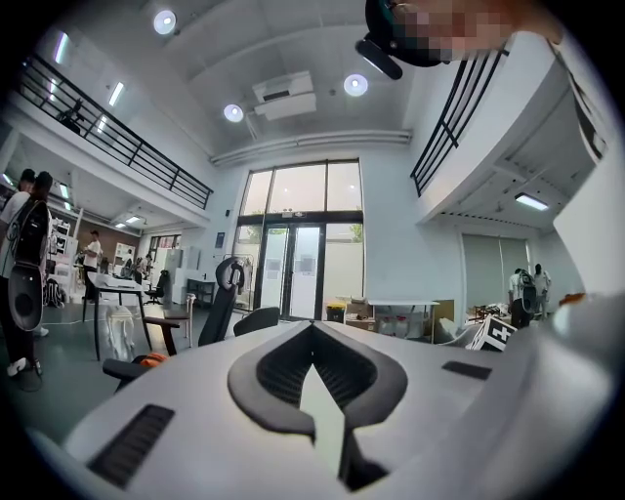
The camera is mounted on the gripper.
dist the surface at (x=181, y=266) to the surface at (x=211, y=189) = 8.7 ft
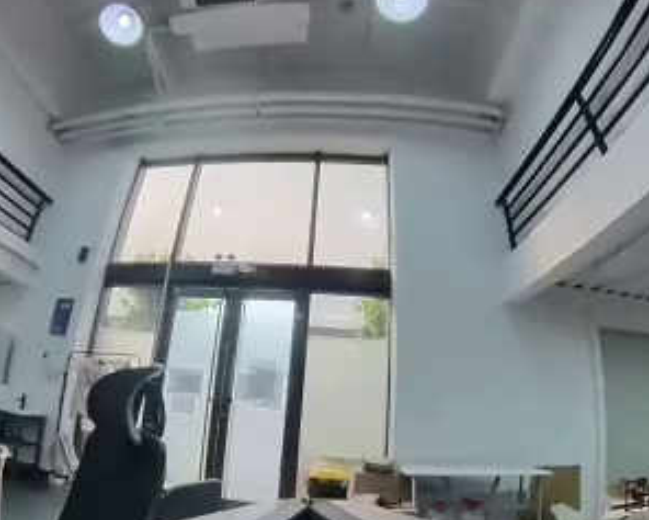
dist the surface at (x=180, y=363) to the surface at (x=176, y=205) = 7.1 ft
